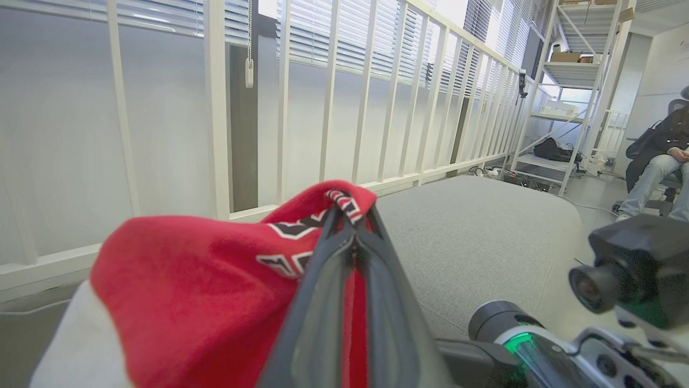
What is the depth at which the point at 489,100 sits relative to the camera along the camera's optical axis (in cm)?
230.2

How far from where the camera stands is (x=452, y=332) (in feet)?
1.308

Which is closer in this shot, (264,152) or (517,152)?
(264,152)

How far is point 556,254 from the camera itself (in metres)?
0.613

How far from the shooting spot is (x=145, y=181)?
0.803 metres

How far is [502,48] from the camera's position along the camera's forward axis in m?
2.343

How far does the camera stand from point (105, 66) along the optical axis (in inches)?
25.77

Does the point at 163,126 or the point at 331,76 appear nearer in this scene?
the point at 163,126

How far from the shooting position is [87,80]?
64.6cm

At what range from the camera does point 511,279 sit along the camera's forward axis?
0.485 meters

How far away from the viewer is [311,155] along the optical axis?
1.213 meters

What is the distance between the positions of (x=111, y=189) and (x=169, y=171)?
6.35 inches

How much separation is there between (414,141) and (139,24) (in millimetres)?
1347

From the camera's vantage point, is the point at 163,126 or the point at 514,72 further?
the point at 514,72

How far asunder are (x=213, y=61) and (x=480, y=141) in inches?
96.06

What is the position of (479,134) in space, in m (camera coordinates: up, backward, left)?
(0.470, -2.377, -1.247)

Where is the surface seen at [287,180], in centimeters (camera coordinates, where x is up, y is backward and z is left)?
(2.5, -115.5, 24.2)

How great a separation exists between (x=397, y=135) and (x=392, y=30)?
509 millimetres

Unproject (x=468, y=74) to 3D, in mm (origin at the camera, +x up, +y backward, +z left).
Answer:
(785, -1818, -879)

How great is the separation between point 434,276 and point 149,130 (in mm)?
871

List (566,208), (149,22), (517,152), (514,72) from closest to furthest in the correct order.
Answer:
(149,22) < (566,208) < (514,72) < (517,152)

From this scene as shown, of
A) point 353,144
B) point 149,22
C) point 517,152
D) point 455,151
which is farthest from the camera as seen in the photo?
point 517,152

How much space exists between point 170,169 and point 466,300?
90.5 centimetres
